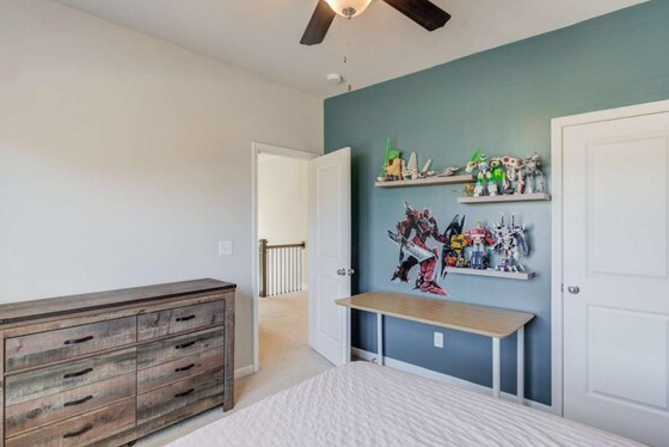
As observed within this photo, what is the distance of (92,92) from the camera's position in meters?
2.39

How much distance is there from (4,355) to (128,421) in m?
0.77

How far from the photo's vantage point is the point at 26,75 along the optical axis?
2144 mm

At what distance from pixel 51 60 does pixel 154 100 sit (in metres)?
0.62

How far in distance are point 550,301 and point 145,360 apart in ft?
8.94

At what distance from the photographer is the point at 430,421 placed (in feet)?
4.27

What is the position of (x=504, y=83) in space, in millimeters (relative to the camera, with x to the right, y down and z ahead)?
(1305, -1077, 2753)

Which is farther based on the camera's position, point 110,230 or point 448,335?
point 448,335

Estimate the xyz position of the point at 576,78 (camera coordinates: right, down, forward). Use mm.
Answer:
(1653, -992, 2451)

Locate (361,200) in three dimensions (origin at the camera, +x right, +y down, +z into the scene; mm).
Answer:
(277, -241, 3719)

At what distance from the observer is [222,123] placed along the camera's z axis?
10.2 feet

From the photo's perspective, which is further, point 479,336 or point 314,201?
point 314,201

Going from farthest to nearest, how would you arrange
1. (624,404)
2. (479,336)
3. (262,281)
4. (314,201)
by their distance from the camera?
(262,281), (314,201), (479,336), (624,404)

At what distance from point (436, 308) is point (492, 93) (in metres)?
1.73

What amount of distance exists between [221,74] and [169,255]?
1575 mm

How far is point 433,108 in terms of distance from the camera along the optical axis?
317cm

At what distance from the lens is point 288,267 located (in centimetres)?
699

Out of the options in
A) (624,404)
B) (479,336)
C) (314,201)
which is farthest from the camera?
(314,201)

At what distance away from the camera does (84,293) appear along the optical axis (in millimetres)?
2355

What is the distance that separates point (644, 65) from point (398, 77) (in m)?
1.80

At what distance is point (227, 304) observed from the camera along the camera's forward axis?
2.65 meters

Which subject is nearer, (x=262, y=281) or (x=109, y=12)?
(x=109, y=12)

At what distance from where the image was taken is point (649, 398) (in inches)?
86.7
